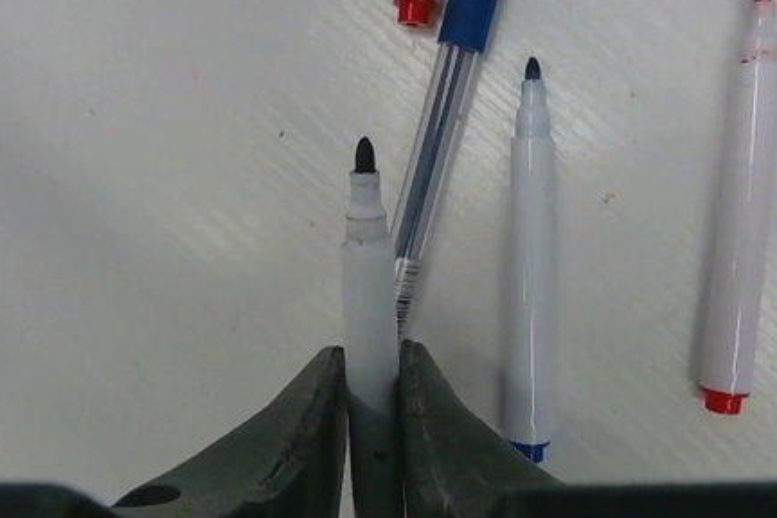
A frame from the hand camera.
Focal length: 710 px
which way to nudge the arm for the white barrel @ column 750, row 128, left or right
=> Right.
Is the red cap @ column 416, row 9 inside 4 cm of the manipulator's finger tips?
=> Nope.
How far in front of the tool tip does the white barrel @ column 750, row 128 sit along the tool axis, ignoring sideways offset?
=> Roughly 31 mm.
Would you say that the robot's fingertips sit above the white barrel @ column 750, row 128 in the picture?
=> Nope.
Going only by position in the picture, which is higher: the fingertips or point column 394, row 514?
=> The fingertips.
